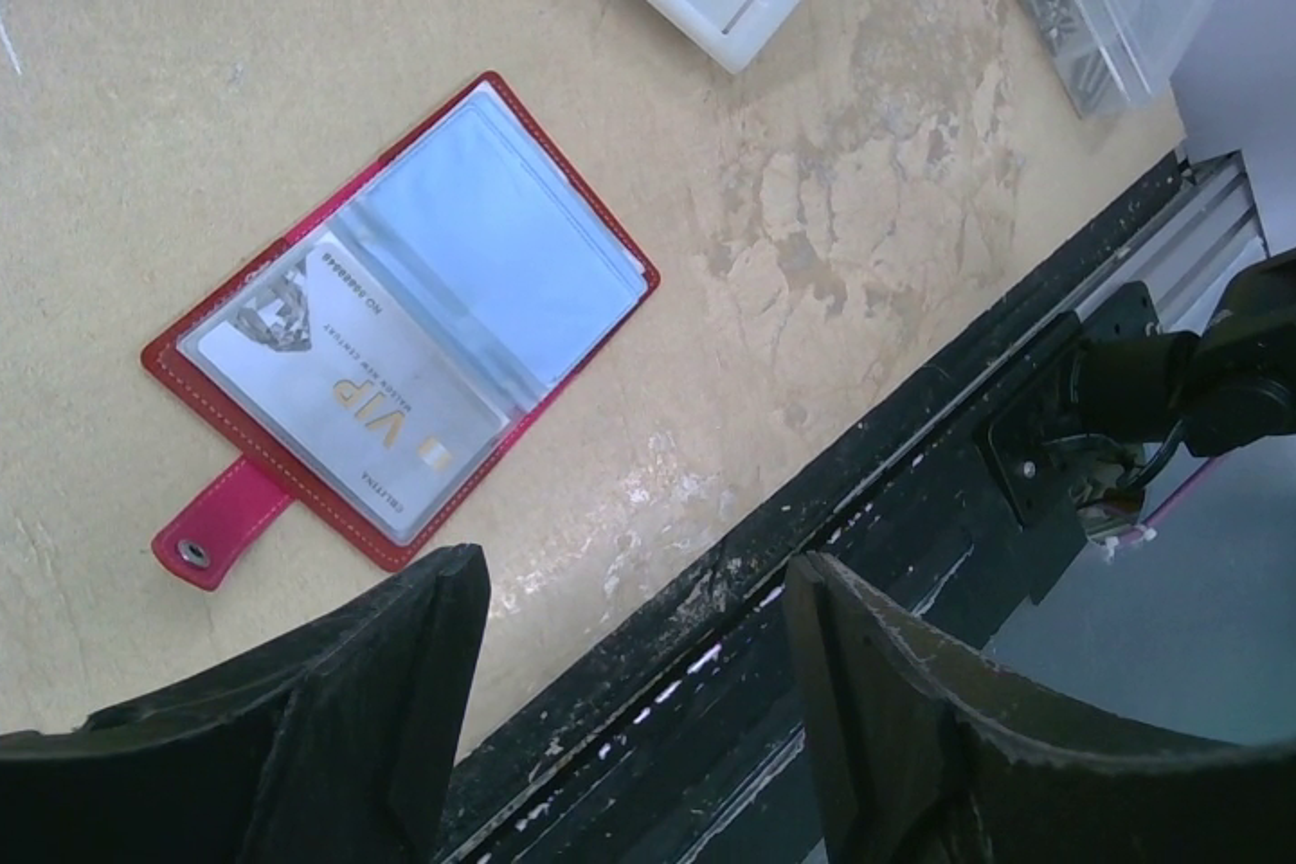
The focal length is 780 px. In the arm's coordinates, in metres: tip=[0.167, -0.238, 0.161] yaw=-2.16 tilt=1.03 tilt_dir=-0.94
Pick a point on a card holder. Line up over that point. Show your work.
Card holder: pixel (386, 346)
Going straight down, the gripper lands at: (439, 539)
Offset right in the picture ≈ -0.022 m
Offset up in the picture ≈ 0.066 m
Picture right, in the arm's axes = (cos(yaw), sin(yaw)) = (cos(-2.16), sin(-2.16)) = (-0.556, -0.831)
Picture up, in the arm's axes = (-sin(yaw), cos(yaw)) = (0.831, -0.556)
Move = offset right × picture right + offset up × picture up = -0.022 × (-0.556, -0.831) + 0.066 × (0.831, -0.556) = (0.067, -0.018) m
Goal = tip + move = (0.167, -0.238) + (0.067, -0.018) = (0.234, -0.256) m
Length of the move = √(0.067² + (-0.018)²) = 0.069 m
Already lined up (within 0.02 m)? 0.069 ≥ 0.02, so no
